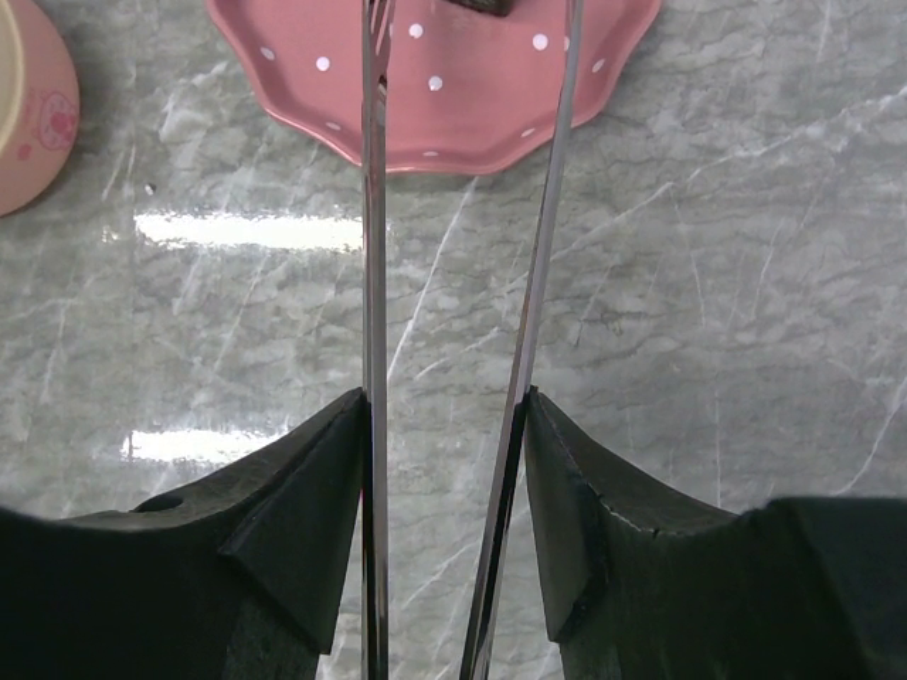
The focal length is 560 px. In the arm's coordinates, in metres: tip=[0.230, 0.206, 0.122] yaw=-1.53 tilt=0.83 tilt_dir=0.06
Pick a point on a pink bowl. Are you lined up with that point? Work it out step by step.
Pink bowl: at (38, 85)
Spot straight below the gripper: (462, 365)
Offset right in the image: about -0.172 m
Offset up in the image: about 0.118 m
Image right, in the arm's axes = (cos(yaw), sin(yaw)) = (cos(-1.53), sin(-1.53)) = (0.041, -0.999)
Image up, in the arm's axes = (-sin(yaw), cos(yaw)) = (0.999, 0.041)
Move = offset right * image right + offset up * image up = -0.172 * (0.041, -0.999) + 0.118 * (0.999, 0.041) = (0.111, 0.177) m
Target = tip + move = (0.230, 0.206) + (0.111, 0.177) = (0.341, 0.383) m
Distance to move = sqrt(0.111^2 + 0.177^2) = 0.209 m
Lined up (within 0.02 m)? 0.209 >= 0.02, so no
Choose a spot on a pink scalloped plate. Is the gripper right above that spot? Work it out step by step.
Pink scalloped plate: at (474, 77)
Spot straight below the gripper: (462, 365)
Offset right in the image: about 0.005 m
Offset up in the image: about 0.131 m
Image right, in the arm's axes = (cos(yaw), sin(yaw)) = (cos(-1.53), sin(-1.53)) = (0.041, -0.999)
Image up, in the arm's axes = (-sin(yaw), cos(yaw)) = (0.999, 0.041)
Move = offset right * image right + offset up * image up = 0.005 * (0.041, -0.999) + 0.131 * (0.999, 0.041) = (0.131, 0.000) m
Target = tip + move = (0.230, 0.206) + (0.131, 0.000) = (0.361, 0.206) m
Distance to move = sqrt(0.131^2 + 0.000^2) = 0.131 m
Lined up (within 0.02 m)? 0.131 >= 0.02, so no
